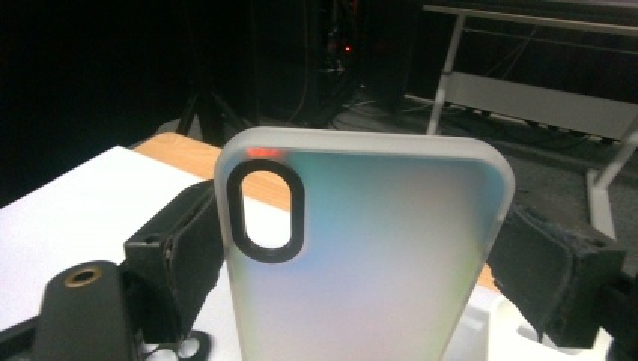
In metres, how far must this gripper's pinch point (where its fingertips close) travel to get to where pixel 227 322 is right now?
0.26

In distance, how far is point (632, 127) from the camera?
1.25 metres

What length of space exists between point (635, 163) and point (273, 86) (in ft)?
5.99

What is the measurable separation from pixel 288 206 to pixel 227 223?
0.38m

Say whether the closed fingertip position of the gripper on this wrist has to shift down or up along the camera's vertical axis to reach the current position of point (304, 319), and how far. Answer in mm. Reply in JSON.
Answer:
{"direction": "down", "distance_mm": 33}

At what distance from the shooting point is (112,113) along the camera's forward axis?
3.991 feet

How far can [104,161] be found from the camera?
509 millimetres

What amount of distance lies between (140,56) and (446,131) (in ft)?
4.99

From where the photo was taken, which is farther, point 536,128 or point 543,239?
point 536,128

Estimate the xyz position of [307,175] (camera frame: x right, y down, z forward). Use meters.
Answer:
(-0.002, -0.001, 0.071)

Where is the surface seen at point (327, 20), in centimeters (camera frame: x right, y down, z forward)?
(4.9, -87.7, 179.2)

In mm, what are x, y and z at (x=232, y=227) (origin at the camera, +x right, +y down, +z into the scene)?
(-20, 11, 78)

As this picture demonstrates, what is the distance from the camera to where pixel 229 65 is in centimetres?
140.9

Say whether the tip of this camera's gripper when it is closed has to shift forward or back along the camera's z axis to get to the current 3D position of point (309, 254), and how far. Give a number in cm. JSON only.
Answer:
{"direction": "back", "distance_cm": 3.2}

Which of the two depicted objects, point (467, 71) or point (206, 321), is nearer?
point (206, 321)

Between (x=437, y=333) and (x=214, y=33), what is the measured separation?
1478 mm

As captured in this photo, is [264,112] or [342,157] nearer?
[342,157]

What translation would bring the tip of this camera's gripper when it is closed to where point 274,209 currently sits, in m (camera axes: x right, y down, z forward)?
(-0.067, 0.033, 0.323)

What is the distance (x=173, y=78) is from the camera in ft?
4.67

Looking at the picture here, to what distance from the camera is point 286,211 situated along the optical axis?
0.45 metres

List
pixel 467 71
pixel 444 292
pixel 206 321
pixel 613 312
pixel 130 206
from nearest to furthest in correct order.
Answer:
pixel 613 312, pixel 444 292, pixel 206 321, pixel 130 206, pixel 467 71

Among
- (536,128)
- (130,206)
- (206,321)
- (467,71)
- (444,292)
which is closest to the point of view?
(444,292)

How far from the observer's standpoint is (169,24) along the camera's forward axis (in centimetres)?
130.9

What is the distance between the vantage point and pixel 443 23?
1.61m

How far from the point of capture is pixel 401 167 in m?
0.07

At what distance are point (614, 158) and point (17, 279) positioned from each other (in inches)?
71.45

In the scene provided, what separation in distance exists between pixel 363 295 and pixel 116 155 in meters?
0.56
